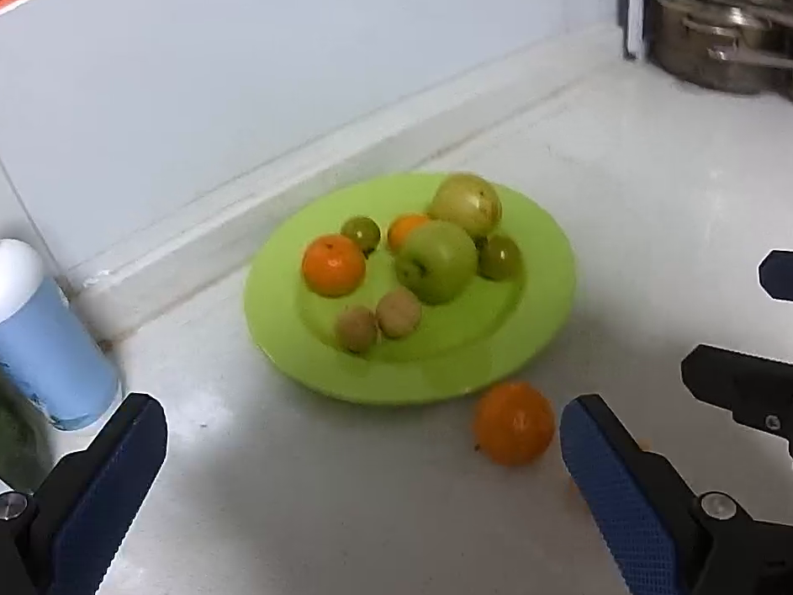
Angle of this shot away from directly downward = 46°
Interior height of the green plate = 1.5 cm
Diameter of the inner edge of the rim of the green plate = 19.6 cm
